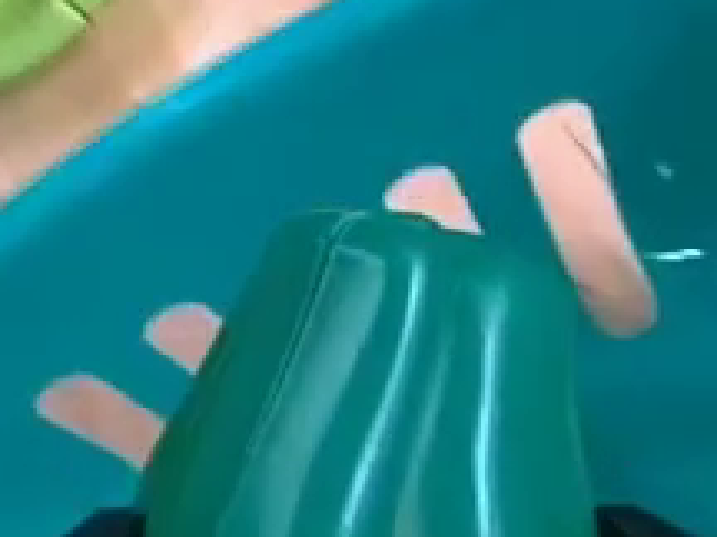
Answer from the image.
Find the depth of the dark green pepper at 366,515. Use centimetres. No need to be exact. Answer: About 9 cm.
What is the true 3D distance from the dark green pepper at 366,515 to pixel 456,419? Use centimetres. No need to be exact. Answer: 1 cm
depth from camera for pixel 635,127
Use centimetres. No need to be exact. Answer: Approximately 20 cm.
If you measured from the camera, would pixel 536,296 or pixel 58,64 be closer? Answer: Closer: pixel 536,296
Pixel 51,362 is how far from the camera? Use centimetres. No need to be exact. Answer: Maybe 20 cm.
In this picture, how far from the camera is pixel 482,97? Use centimetres. No need to be exact. Answer: It's 18 cm away.
Compute the depth of pixel 456,419 in camera coordinates. Use centimetres. No need to be exact. Answer: Somewhere near 9 cm.
Give the 3D distance separating pixel 635,127 and pixel 51,362. Use centimetres. No need to be exact. Answer: About 11 cm, straight-line.
